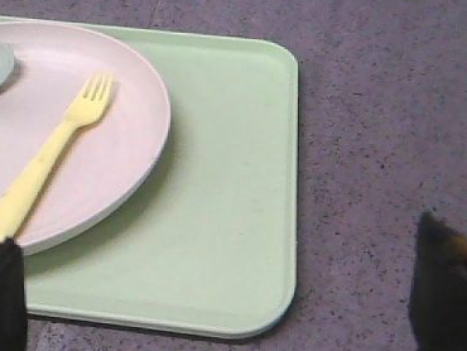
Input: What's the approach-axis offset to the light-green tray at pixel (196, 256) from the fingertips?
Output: Close to 8.0 inches.
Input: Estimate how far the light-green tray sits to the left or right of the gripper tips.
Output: 0.3 inches left to line up with the light-green tray.
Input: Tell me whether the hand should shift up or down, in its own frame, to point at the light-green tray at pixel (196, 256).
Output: In the gripper's own frame, the vertical direction toward the light-green tray at pixel (196, 256) is down.
